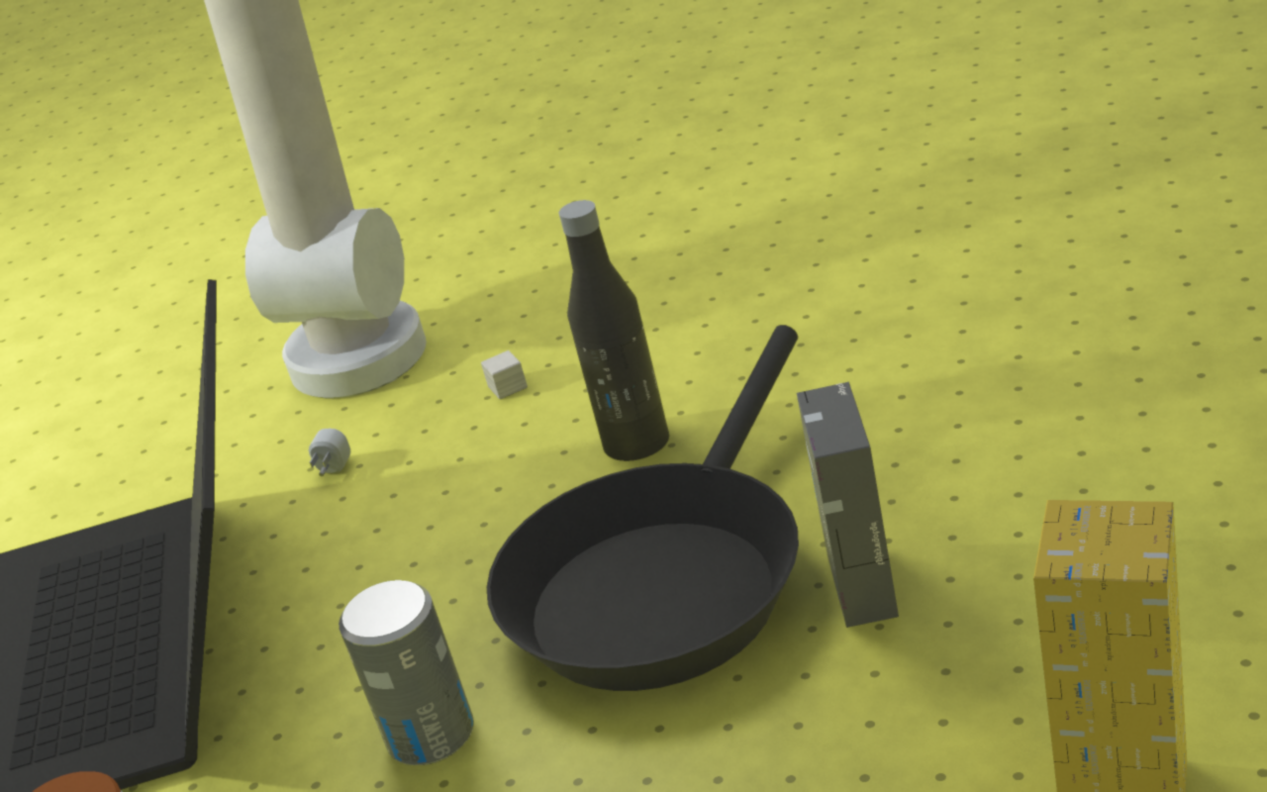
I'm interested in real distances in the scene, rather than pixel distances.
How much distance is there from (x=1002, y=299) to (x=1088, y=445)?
246 millimetres

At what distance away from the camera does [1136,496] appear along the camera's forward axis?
130.2 cm

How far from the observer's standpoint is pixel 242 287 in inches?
76.20

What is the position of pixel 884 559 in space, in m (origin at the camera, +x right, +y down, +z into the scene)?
(0.178, 0.116, 1.215)

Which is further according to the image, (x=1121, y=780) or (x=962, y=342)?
(x=962, y=342)

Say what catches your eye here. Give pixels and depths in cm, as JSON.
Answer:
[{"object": "bottle", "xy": [611, 344], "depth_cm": 142.0}, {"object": "box", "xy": [1112, 645], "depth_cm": 95.0}]

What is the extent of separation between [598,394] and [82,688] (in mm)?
477

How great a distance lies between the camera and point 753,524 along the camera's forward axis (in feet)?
4.41

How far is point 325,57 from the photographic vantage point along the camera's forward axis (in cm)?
252.7

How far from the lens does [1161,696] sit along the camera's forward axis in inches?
37.80

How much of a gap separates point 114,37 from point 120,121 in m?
0.42

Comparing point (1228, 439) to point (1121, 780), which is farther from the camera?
point (1228, 439)

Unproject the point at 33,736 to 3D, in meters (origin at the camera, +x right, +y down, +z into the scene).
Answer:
(-0.461, 0.261, 1.320)

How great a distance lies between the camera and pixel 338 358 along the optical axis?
1.68 metres

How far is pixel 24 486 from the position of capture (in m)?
1.67

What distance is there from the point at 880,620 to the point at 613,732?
21.0cm

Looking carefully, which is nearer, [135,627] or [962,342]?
[135,627]

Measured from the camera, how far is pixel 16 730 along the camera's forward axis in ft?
4.36
